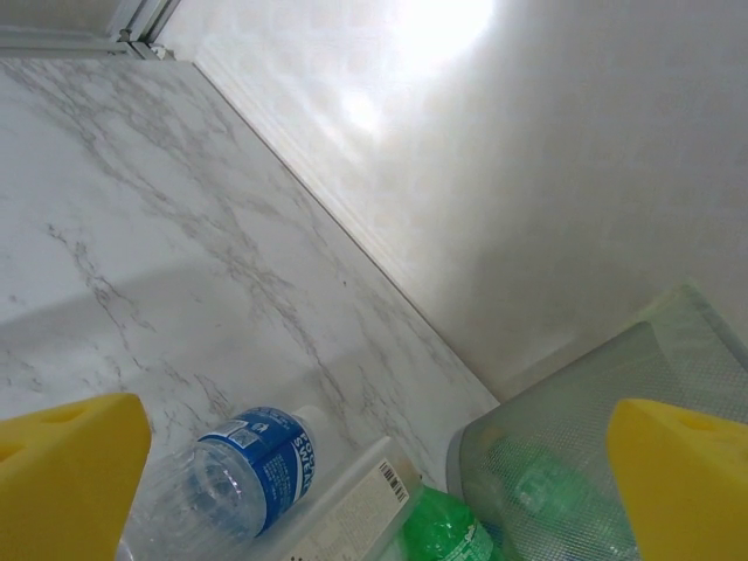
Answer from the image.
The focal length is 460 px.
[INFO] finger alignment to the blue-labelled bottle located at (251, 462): left by 67 millimetres and down by 131 millimetres
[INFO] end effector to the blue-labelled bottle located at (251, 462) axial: 93 millimetres
